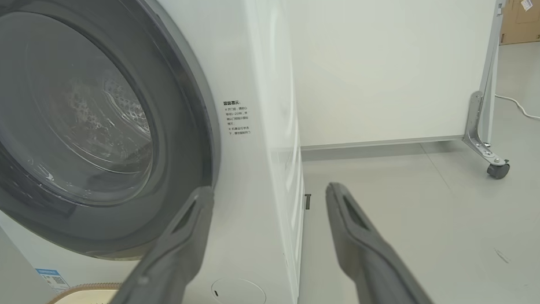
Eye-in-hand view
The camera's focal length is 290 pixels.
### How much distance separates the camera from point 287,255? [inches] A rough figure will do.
Roughly 19 inches from the viewpoint.

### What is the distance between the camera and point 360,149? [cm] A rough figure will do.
Approximately 114 centimetres.

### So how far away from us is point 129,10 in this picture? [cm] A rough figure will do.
28 centimetres.

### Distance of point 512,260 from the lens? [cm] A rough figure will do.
Roughly 60 centimetres from the viewpoint.

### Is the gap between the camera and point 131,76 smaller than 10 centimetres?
No

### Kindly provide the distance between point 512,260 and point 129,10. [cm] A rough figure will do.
approx 83 centimetres

